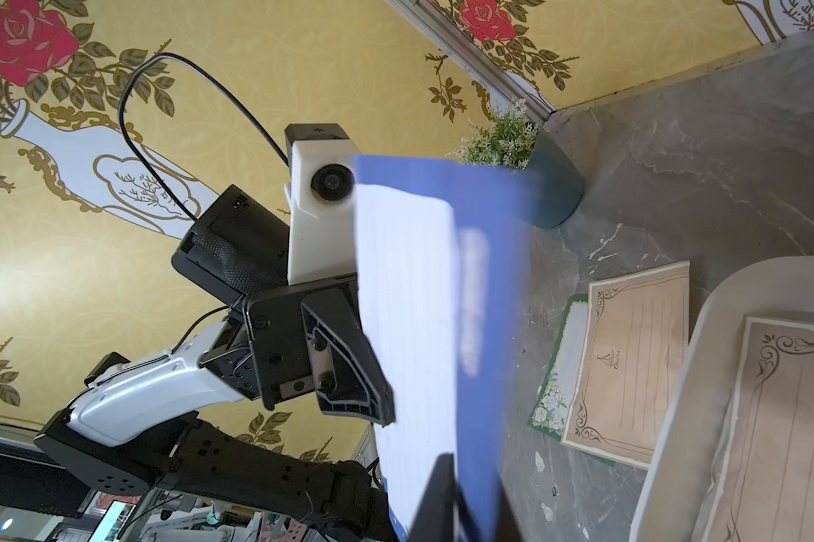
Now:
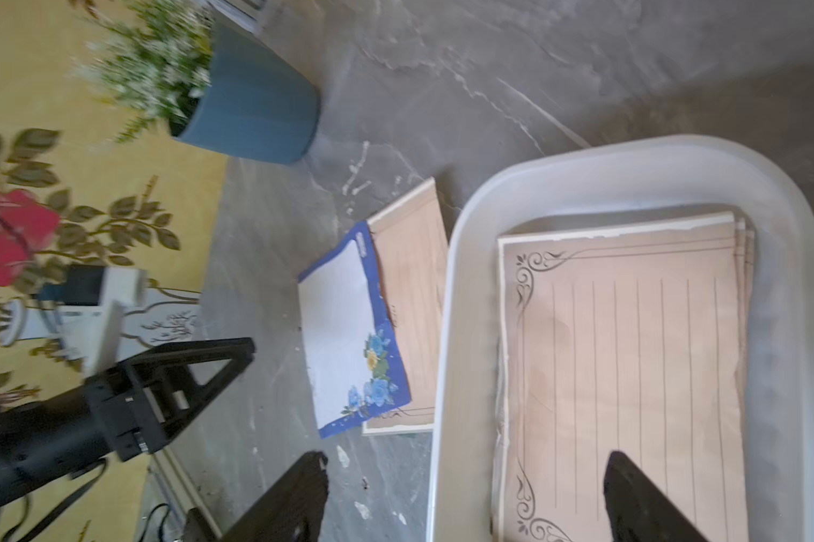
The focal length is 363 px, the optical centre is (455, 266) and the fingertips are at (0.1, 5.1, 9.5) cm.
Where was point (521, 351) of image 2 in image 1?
[753, 416]
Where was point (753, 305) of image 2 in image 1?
out of view
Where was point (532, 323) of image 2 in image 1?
[771, 395]
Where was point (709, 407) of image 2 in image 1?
out of view
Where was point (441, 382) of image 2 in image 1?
[666, 428]
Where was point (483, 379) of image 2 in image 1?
[706, 431]
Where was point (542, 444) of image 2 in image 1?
[760, 505]
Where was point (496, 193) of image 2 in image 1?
[756, 276]
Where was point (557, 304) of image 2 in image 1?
[803, 386]
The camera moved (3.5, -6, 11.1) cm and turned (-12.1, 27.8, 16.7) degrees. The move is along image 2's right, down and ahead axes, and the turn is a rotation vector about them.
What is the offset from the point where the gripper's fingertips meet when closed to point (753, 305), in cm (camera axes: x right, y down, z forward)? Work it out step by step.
Same point in image 1: out of view, so can't triangulate
Depth ≈ 17.4 cm
Right of the camera = (x - centre x) · depth / focal length = (753 - 455) · 17.4 / 363 = 14.3 cm
Down from the camera = (y - centre y) · depth / focal length = (305 - 266) · 17.4 / 363 = 1.9 cm
From the fingertips = (right, down, depth) - fingertips = (14.3, 1.9, 17.4) - (0.1, 5.1, 9.5) = (14.2, -3.2, 7.9) cm
Would closing now pinch that exact spot? no
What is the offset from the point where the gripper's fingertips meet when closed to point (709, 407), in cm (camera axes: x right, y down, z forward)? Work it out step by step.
Same point in image 1: out of view, so can't triangulate
Depth ≈ 18.1 cm
Right of the camera ≈ 12.7 cm
Down from the camera ≈ 6.6 cm
From the fingertips = (right, down, depth) - fingertips = (12.7, 6.6, 18.1) - (0.1, 5.1, 9.5) = (12.6, 1.5, 8.6) cm
Would closing now pinch that exact spot? no
